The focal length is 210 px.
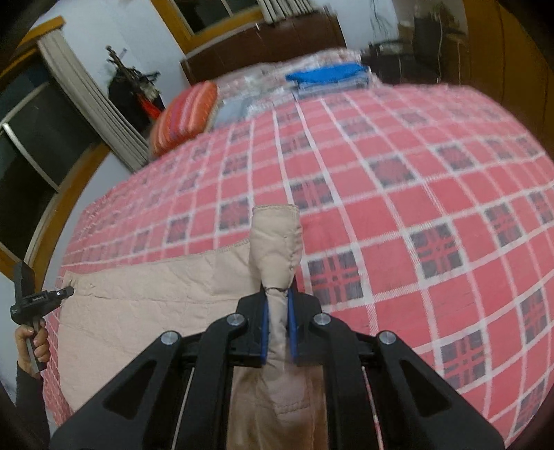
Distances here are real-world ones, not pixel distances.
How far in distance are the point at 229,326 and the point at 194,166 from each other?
349 millimetres

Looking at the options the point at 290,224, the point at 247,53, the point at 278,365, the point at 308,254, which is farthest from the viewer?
the point at 247,53

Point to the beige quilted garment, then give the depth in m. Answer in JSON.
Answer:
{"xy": [145, 305], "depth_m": 0.206}

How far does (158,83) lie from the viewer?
1.90m

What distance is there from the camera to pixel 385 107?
26.1cm

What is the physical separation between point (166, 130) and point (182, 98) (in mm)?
291

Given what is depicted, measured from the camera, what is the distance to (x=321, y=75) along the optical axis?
3.299ft

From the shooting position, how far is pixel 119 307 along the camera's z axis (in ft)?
0.71

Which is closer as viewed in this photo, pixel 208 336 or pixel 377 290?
pixel 208 336

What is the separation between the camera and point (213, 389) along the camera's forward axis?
47 millimetres

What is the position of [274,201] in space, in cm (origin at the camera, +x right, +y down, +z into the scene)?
(-0.6, -3.1, 23.4)

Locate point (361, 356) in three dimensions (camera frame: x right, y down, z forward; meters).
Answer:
(0.030, 0.047, 0.065)

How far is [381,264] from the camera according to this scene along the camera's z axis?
6.19 inches

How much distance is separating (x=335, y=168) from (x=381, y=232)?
0.10 m

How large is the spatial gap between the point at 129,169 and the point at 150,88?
3.064 feet

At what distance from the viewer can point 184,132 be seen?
1.04 metres

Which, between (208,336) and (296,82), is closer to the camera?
(208,336)

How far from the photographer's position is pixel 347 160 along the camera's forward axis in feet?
0.75
